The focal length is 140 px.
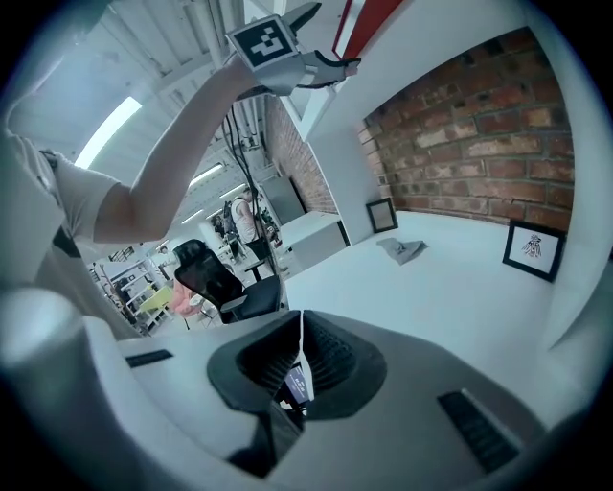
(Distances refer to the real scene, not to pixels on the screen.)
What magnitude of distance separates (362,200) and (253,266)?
119.1cm

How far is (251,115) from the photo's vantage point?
1.680 metres

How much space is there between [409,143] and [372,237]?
1.418ft

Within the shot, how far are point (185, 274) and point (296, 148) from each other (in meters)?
1.701

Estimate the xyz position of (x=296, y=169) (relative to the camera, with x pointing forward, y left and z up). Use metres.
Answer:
(1.967, 0.121, 1.054)

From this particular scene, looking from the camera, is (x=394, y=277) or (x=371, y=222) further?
(x=371, y=222)

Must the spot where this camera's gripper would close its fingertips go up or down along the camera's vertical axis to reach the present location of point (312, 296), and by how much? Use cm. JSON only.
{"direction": "down", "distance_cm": 13.6}

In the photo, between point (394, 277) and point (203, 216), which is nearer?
point (394, 277)

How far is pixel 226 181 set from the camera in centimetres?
337.2

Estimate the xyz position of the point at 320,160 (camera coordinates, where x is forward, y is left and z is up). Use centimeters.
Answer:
(54.9, -6.4, 33.5)

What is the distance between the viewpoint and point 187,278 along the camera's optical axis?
933 mm

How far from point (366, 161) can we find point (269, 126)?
7.357 ft

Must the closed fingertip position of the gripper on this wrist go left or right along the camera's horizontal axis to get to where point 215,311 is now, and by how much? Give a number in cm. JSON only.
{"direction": "left", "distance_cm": 158.8}

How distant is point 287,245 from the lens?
1.269m

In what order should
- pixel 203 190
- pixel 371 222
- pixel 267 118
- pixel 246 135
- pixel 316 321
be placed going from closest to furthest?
pixel 316 321 → pixel 371 222 → pixel 267 118 → pixel 246 135 → pixel 203 190

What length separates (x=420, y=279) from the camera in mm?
328

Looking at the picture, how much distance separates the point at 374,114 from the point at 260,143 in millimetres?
3067

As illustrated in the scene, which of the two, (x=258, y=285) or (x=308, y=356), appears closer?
(x=308, y=356)

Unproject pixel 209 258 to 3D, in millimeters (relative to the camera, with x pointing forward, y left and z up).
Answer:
(1240, 913, -155)

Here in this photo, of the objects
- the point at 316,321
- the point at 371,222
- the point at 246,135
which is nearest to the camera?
the point at 316,321

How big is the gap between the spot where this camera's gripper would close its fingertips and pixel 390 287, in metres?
0.365

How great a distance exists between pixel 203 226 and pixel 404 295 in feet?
14.160

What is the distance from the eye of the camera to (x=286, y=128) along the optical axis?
1446 mm

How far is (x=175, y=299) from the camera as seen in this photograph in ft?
6.306

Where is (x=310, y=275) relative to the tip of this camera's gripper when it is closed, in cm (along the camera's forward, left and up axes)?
(50.4, -3.2, -9.0)

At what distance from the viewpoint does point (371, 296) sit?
37.1 cm

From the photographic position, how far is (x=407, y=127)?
37.8 centimetres
